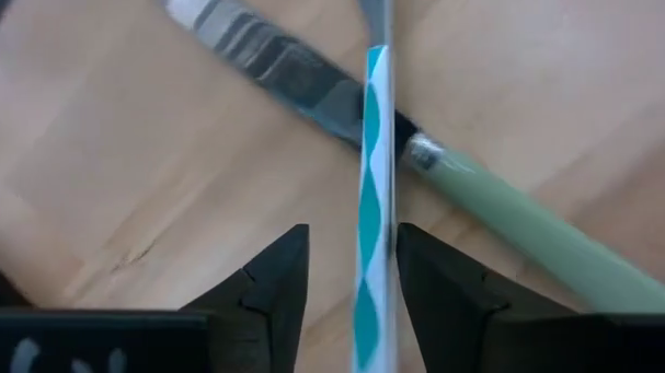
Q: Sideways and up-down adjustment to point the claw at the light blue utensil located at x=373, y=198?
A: Roughly 0.4 centimeters right and 1.4 centimeters up.
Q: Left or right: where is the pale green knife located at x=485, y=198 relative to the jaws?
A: Looks like right.
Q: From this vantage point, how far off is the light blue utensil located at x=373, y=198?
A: It's about 10.4 centimeters away.
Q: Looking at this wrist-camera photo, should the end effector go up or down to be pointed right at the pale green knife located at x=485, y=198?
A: Move the hand up.
